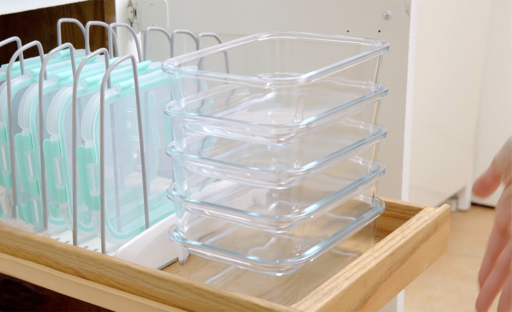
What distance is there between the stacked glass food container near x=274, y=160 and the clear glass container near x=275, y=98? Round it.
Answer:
Approximately 5 cm.
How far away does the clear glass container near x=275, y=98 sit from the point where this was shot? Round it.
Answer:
Approximately 67 cm.
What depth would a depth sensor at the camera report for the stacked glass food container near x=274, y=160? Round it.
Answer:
Looks like 67 cm.
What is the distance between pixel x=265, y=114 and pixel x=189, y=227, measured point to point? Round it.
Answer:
They're about 13 cm apart.
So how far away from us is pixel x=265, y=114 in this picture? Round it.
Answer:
Looks like 70 cm.
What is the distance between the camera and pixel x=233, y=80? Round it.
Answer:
That's 65 cm.
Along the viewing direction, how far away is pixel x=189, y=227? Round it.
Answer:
Estimated at 74 cm.
